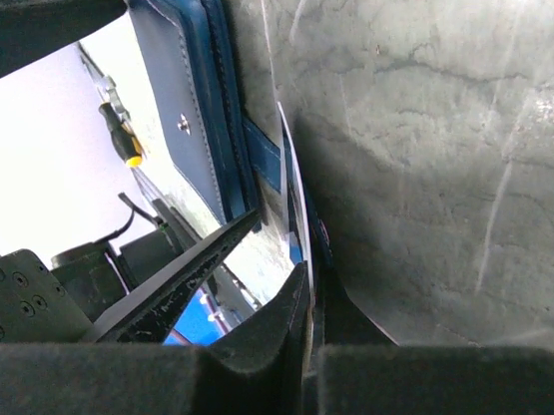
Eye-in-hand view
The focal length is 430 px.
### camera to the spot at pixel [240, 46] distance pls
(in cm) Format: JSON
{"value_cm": 13.5}

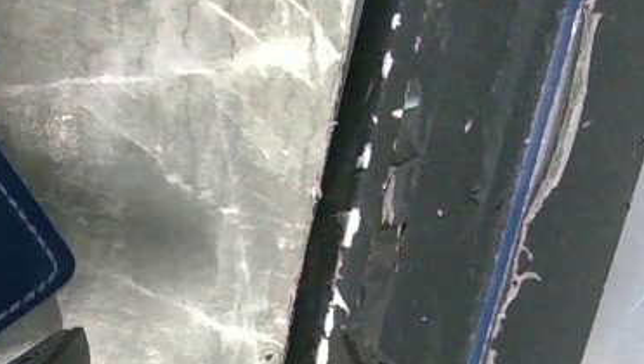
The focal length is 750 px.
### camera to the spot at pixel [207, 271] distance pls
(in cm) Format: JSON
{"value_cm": 17.1}

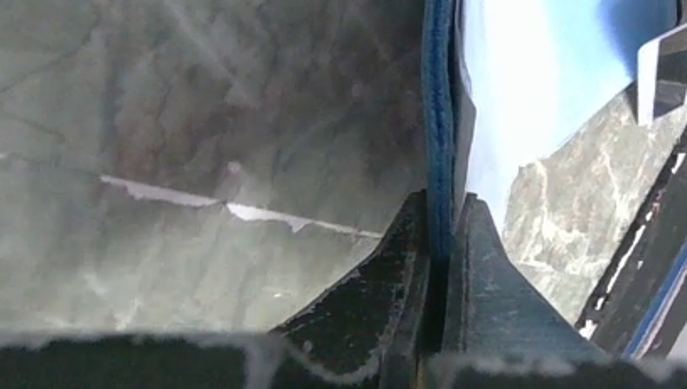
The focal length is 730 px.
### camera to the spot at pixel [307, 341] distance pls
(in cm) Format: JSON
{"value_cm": 7.9}

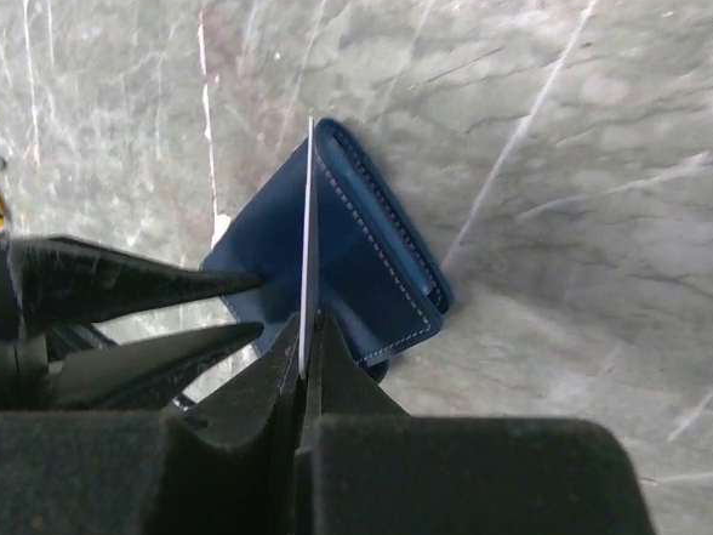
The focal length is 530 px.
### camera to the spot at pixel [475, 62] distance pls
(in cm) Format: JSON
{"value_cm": 14.2}

